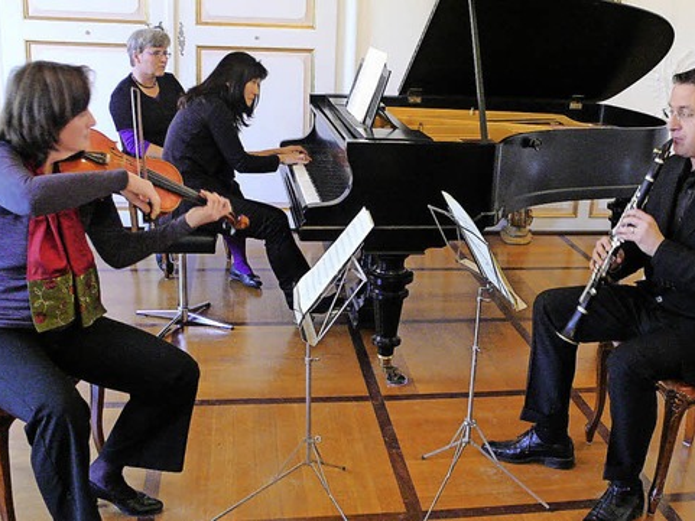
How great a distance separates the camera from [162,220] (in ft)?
12.6

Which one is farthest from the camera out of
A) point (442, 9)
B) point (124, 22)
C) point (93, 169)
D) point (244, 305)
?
point (124, 22)

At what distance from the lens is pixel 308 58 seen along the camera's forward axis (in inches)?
214

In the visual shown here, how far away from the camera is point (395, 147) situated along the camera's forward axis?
3.13 meters

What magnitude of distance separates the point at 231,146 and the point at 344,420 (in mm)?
1381

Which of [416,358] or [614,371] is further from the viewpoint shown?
[416,358]

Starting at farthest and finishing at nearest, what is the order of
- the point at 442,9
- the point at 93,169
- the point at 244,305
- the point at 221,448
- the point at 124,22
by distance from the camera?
the point at 124,22
the point at 244,305
the point at 442,9
the point at 221,448
the point at 93,169

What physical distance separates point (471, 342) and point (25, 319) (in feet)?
7.44

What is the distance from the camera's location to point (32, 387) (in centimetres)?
217

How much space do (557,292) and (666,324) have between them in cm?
42

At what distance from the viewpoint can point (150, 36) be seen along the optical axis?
171 inches

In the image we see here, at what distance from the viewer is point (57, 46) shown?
17.1 ft

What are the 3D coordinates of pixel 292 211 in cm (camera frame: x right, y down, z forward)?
(-24, -22, 372)

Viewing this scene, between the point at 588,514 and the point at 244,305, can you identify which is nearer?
the point at 588,514

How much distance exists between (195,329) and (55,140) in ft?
6.18

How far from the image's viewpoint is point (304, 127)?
18.3 ft

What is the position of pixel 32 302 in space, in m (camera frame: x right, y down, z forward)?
(-0.85, 0.11, 2.27)

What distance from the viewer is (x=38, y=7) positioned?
5.13 meters

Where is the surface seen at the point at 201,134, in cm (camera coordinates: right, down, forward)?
(-67, -57, 383)

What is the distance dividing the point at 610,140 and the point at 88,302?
2.47 meters

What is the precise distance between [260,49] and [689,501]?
12.4ft

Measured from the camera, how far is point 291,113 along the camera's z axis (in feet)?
18.1

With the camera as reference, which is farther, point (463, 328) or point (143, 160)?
point (463, 328)
